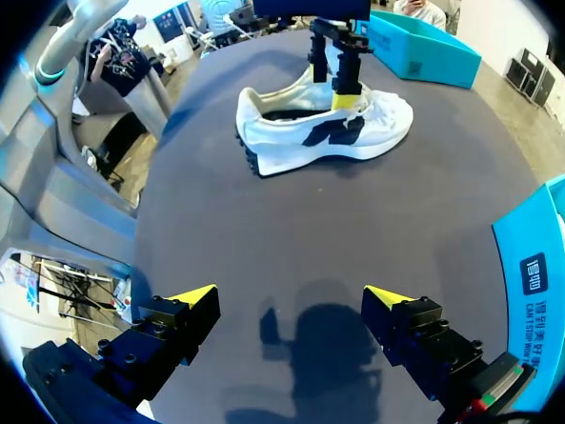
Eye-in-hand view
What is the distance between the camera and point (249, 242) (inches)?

about 10.5 in

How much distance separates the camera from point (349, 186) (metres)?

about 0.272 m

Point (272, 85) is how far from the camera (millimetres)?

about 421 mm

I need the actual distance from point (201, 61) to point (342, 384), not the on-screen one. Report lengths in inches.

about 43.5 in

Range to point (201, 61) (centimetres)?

about 65.9 cm

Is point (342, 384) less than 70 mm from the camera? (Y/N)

N

